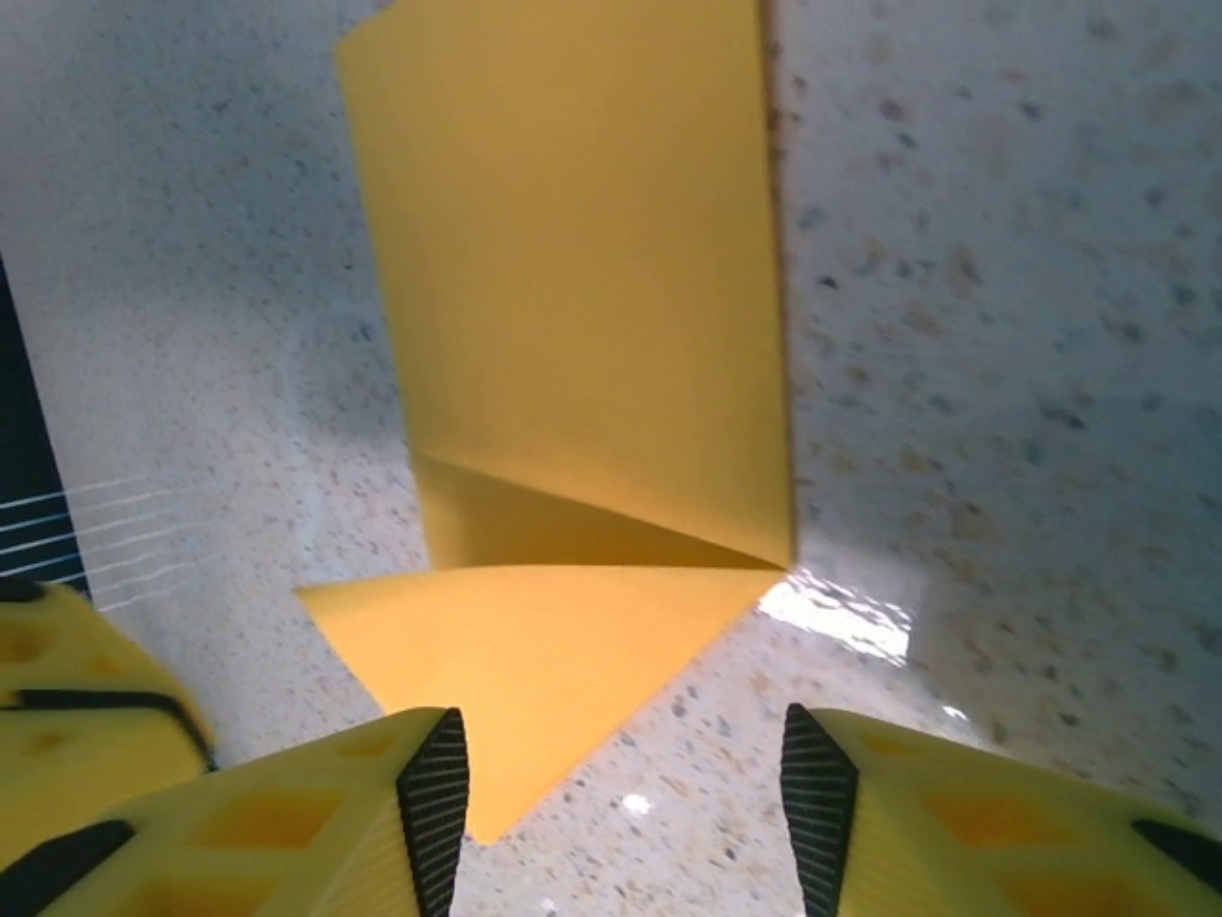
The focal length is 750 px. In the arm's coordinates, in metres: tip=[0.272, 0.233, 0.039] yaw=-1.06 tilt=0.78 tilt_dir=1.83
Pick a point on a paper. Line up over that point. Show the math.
Paper: pixel (535, 669)
Where the gripper would land: (770, 646)
Gap right in the image ≈ -0.055 m
Gap up in the image ≈ -0.025 m
Image right, in the arm's axes = (cos(yaw), sin(yaw)) = (cos(-1.06), sin(-1.06)) = (0.489, -0.872)
Image up, in the arm's axes = (-sin(yaw), cos(yaw)) = (0.872, 0.489)
Move = gap right × image right + gap up × image up = -0.055 × (0.489, -0.872) + (-0.025) × (0.872, 0.489) = (-0.049, 0.036) m
New position = tip + move = (0.272, 0.233) + (-0.049, 0.036) = (0.223, 0.269) m
Length of the move = √((-0.049)² + 0.036²) = 0.061 m
Already lined up (within 0.02 m)? 0.061 ≥ 0.02, so no
